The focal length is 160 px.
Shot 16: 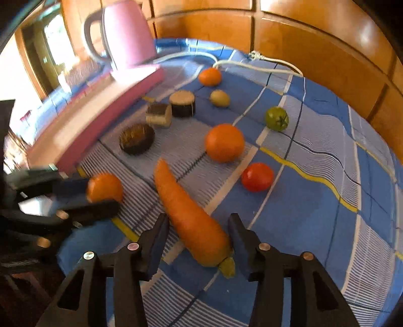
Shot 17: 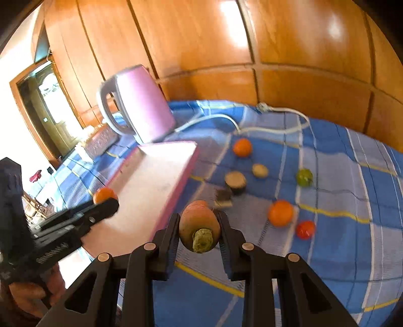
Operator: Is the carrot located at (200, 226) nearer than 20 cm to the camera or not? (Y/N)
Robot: Y
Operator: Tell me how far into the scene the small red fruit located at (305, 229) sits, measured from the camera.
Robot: Roughly 16.3 cm from the viewpoint.
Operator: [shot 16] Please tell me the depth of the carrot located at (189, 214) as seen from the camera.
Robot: Roughly 10.6 cm from the viewpoint.
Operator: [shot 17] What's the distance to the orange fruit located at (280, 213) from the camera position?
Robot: I'd say 18.5 cm.
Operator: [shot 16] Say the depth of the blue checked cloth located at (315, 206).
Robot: It's roughly 12.4 cm from the lens.
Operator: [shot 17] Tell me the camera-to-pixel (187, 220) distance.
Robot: The camera is 10.0 cm from pixel (187, 220).
